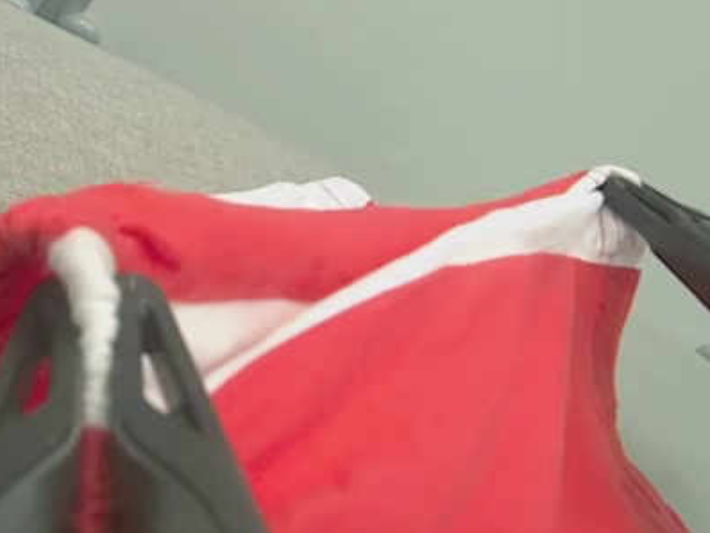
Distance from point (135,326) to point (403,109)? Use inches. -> 31.4in.
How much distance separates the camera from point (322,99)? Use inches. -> 32.7in.
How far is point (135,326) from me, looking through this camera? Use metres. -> 0.092m.
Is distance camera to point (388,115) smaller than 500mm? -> No.
